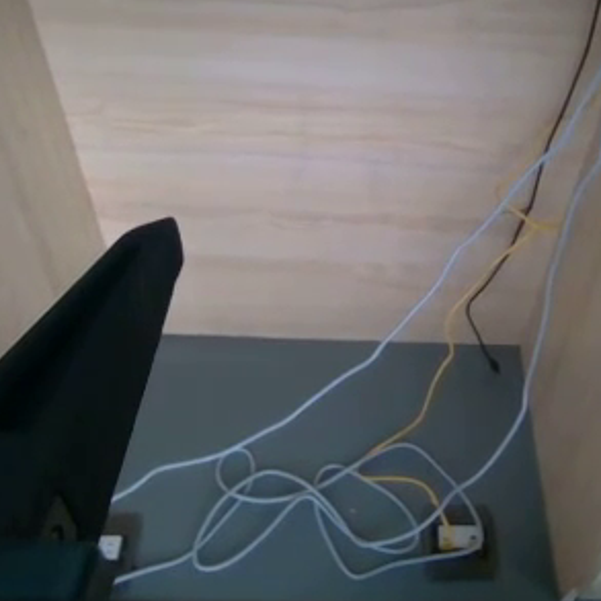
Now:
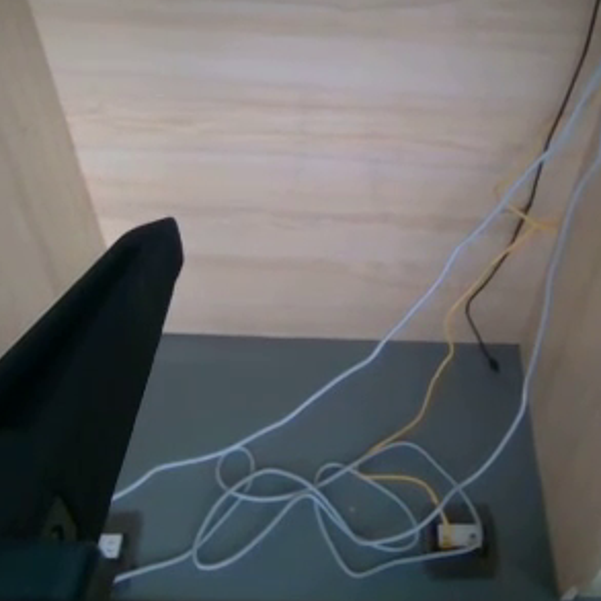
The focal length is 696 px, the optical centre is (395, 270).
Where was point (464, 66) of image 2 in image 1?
[465, 67]
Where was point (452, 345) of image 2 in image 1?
[452, 346]
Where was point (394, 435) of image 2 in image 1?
[395, 437]
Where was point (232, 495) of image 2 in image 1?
[232, 496]
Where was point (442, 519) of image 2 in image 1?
[442, 521]
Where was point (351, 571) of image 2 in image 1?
[351, 572]
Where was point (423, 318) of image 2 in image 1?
[423, 320]
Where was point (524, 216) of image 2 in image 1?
[524, 217]
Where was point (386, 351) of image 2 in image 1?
[386, 353]
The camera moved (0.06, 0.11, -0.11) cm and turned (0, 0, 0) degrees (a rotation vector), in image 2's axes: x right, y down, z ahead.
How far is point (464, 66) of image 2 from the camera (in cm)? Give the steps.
Match in image 1: (465, 67)
Lens distortion: small
With the camera's turn undone = (465, 67) rotated by (0, 0, 0) degrees = (465, 67)
Disparity in x = 465 - 464 = 1 px, too small to triangulate
Depth ≈ 87.1 cm
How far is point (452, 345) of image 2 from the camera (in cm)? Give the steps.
Match in image 1: (452, 346)
Lens distortion: small
With the camera's turn undone = (452, 346) rotated by (0, 0, 0) degrees = (452, 346)
Disparity in y = 346 - 345 = 1 px, too small to triangulate
Depth ≈ 124.9 cm
